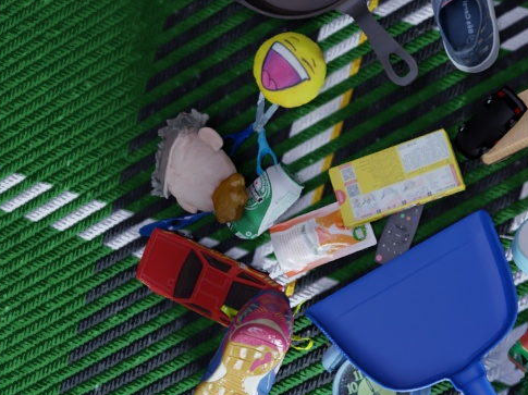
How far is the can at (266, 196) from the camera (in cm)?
124.0
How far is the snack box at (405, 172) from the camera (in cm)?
120.3
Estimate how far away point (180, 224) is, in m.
1.275
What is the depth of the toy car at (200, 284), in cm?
125.4
